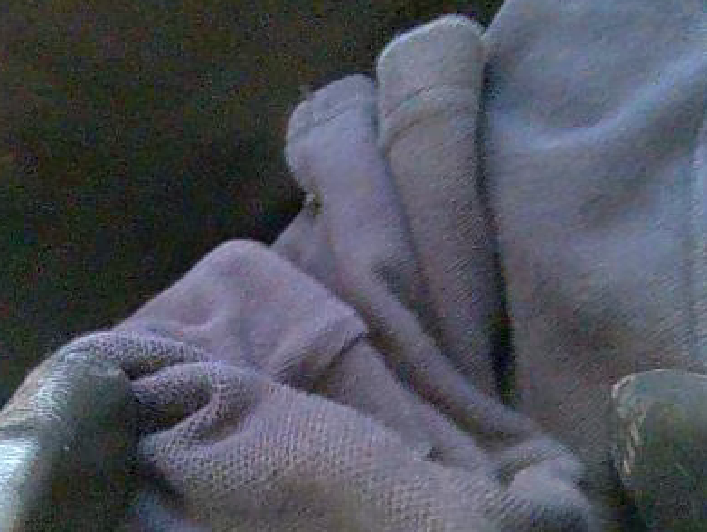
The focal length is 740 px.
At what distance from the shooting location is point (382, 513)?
7.9 cm

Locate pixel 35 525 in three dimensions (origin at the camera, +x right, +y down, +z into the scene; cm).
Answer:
(-2.9, 2.4, 6.4)

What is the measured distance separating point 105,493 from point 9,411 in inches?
0.58

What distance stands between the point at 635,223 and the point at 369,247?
0.05 m

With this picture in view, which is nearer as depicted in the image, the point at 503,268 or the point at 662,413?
the point at 662,413

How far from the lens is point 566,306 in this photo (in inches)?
4.74

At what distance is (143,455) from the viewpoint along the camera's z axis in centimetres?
9.2

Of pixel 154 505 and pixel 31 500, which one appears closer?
pixel 31 500

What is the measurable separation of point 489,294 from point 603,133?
1.33 inches

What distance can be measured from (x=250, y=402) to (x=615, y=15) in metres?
0.11

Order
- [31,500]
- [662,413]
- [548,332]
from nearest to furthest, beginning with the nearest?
1. [31,500]
2. [662,413]
3. [548,332]

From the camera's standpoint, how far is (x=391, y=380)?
0.12 meters

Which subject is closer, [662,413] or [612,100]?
[662,413]

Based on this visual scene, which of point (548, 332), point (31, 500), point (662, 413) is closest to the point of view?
point (31, 500)

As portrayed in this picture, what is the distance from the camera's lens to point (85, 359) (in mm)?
93

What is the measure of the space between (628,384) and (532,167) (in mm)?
54

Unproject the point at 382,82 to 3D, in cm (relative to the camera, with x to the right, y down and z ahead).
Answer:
(0.6, -4.0, 16.5)

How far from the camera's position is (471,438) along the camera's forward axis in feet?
0.37

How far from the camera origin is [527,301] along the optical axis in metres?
0.13

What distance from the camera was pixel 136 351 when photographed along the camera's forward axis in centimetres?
9.6

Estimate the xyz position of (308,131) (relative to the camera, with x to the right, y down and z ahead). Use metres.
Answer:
(-0.010, -0.031, 0.170)

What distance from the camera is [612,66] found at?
145 mm

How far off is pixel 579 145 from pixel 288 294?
5.8 cm
